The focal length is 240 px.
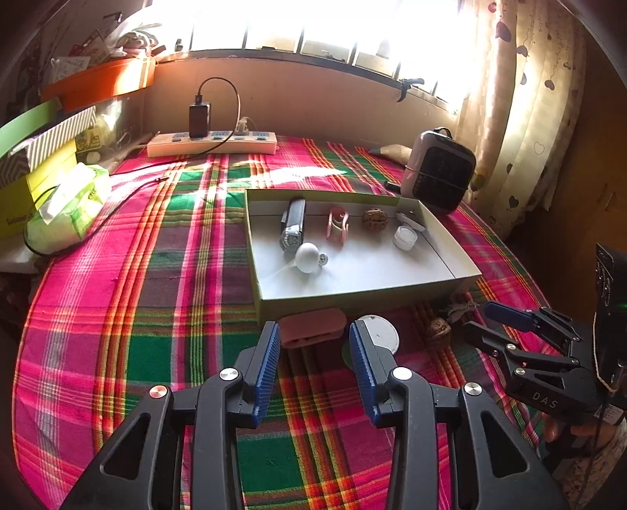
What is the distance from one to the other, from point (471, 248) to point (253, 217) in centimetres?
33.5

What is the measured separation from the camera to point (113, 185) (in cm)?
26.2

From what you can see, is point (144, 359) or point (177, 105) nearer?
point (144, 359)

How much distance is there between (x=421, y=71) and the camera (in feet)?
1.595

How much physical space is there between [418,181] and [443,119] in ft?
1.577

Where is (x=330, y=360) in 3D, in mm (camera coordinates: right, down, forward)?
(12, 69, 168)

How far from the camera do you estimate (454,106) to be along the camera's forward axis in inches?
22.16

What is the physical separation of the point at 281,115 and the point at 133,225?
0.479 metres

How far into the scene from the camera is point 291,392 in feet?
0.479

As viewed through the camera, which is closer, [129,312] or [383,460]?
[383,460]

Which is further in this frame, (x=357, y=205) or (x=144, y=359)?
(x=357, y=205)

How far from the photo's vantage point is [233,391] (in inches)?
2.80

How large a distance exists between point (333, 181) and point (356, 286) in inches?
8.70

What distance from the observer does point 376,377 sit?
0.076m

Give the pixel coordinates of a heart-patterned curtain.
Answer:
(521, 98)

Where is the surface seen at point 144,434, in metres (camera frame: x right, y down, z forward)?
(-0.052, 0.051, 0.047)

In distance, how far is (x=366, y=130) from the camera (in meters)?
0.593

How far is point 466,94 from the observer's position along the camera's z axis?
0.428 m
